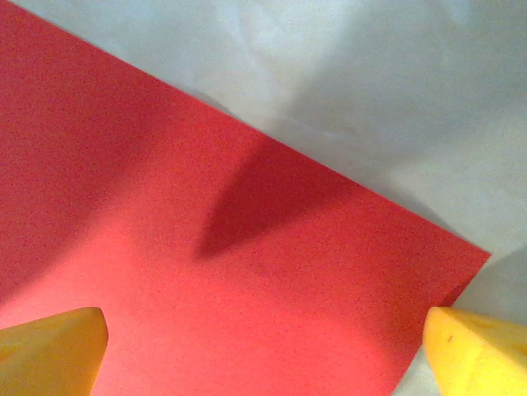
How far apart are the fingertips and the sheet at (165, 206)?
My estimate: 4.5 cm.
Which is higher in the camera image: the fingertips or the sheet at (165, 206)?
In the camera image, the sheet at (165, 206) appears higher than the fingertips.
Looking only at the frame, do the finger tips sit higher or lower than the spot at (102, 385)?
In the frame, the finger tips appear higher than the spot at (102, 385).
